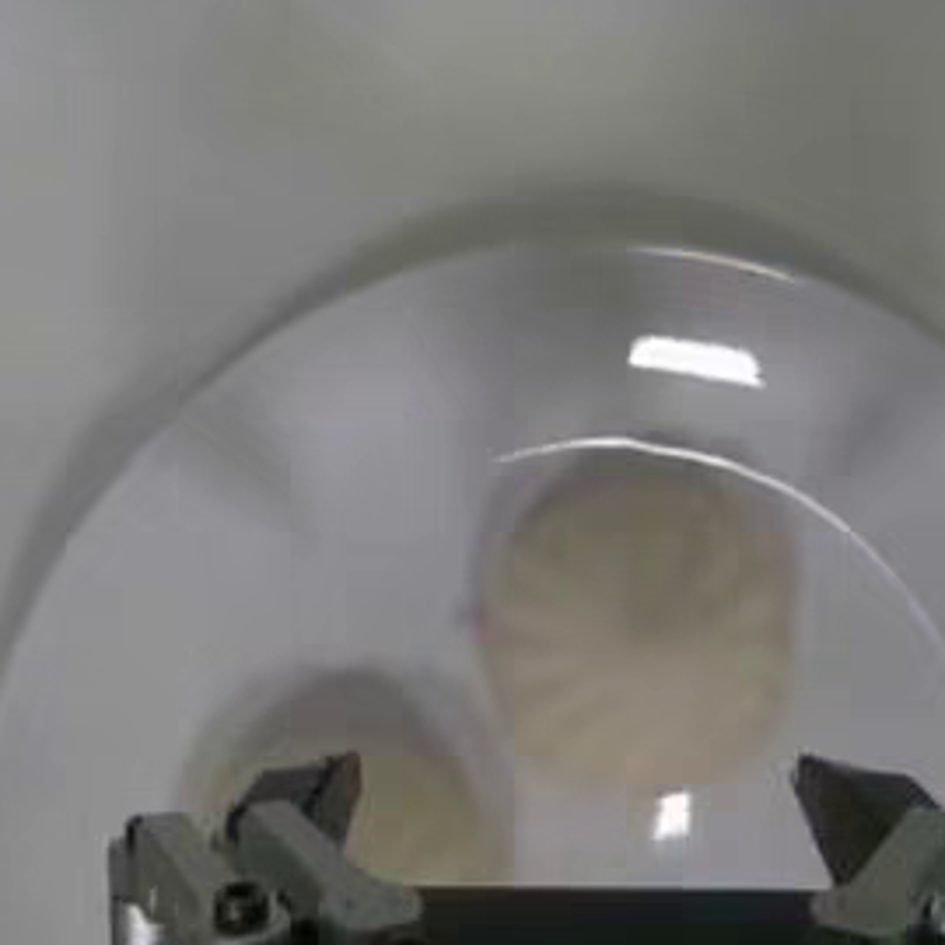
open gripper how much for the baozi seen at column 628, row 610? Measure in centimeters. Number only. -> 9
